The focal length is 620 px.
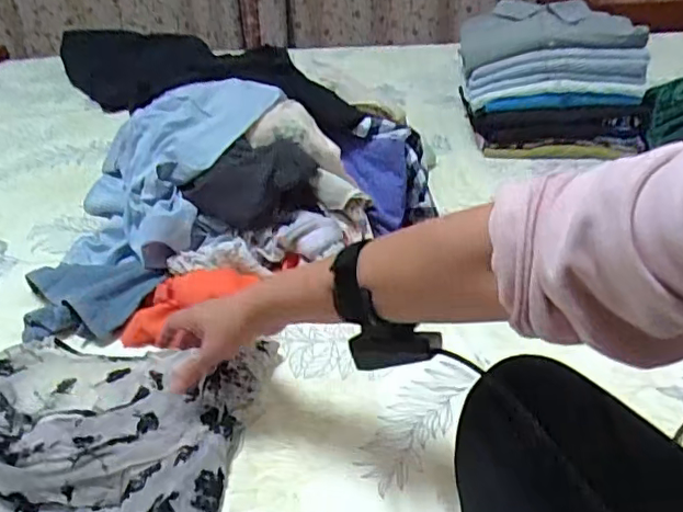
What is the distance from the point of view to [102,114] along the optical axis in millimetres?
1362

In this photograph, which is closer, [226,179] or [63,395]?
[63,395]

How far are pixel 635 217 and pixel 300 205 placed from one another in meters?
0.58

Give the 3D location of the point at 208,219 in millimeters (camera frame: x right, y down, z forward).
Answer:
(-171, -47, 795)

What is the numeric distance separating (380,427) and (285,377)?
12.6 centimetres

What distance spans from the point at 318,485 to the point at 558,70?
2.811 ft

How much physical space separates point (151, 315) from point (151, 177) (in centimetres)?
18.1

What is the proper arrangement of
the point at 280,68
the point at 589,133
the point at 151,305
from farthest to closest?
the point at 589,133 > the point at 280,68 > the point at 151,305

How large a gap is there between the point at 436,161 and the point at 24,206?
0.72 metres

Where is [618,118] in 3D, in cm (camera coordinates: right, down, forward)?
(50.0, -24.7, 111.8)

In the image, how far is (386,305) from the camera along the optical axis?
447 millimetres

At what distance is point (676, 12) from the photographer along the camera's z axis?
2.17 metres

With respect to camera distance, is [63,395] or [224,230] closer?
[63,395]

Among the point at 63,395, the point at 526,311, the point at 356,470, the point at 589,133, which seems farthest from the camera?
the point at 589,133

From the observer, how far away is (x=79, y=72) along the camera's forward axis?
147.6 centimetres

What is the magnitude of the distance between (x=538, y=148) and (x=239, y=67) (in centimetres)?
56.5

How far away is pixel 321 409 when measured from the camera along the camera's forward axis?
25.50 inches

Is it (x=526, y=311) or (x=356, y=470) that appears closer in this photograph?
(x=526, y=311)

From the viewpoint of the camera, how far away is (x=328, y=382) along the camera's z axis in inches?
26.64

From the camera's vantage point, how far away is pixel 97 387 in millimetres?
677

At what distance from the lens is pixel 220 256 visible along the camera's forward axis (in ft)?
2.52

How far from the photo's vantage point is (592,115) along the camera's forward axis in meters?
1.12

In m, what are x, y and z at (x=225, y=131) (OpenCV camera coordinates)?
(-0.154, -0.165, 0.817)
